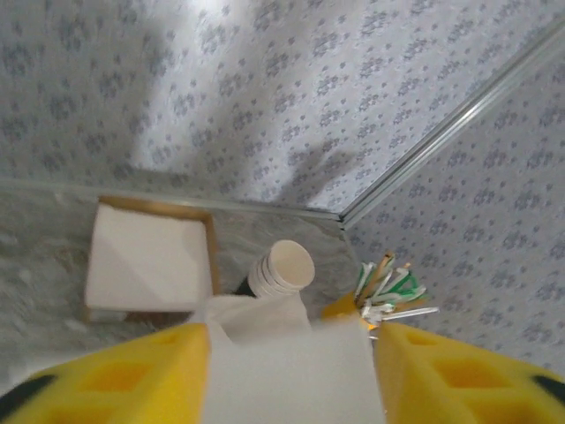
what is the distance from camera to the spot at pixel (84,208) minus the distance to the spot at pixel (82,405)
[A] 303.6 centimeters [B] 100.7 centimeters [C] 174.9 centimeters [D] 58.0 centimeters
[D] 58.0 centimeters
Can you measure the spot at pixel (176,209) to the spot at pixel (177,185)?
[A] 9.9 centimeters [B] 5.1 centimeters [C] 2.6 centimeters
[A] 9.9 centimeters
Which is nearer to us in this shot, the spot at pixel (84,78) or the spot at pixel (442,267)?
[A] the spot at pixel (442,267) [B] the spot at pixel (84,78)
[B] the spot at pixel (84,78)
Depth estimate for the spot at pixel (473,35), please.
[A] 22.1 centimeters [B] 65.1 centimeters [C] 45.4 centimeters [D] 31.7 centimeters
[B] 65.1 centimeters
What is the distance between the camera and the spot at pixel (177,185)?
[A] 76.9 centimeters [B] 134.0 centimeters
[A] 76.9 centimeters
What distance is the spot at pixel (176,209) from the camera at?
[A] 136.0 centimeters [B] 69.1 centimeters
[B] 69.1 centimeters
